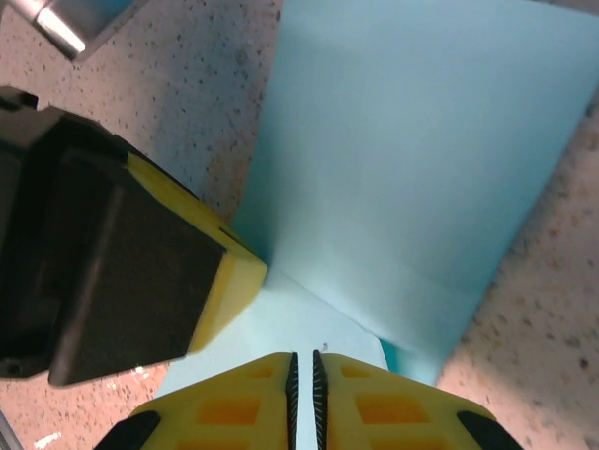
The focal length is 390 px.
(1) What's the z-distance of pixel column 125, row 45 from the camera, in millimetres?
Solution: Around 194 millimetres.
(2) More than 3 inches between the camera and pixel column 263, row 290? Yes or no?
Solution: Yes
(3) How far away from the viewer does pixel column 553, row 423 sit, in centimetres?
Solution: Maybe 10 centimetres.
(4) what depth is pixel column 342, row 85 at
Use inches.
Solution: 5 inches from the camera.
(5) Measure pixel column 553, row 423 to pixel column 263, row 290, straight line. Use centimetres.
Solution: Around 10 centimetres.
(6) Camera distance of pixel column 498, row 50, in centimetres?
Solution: It's about 11 centimetres away.
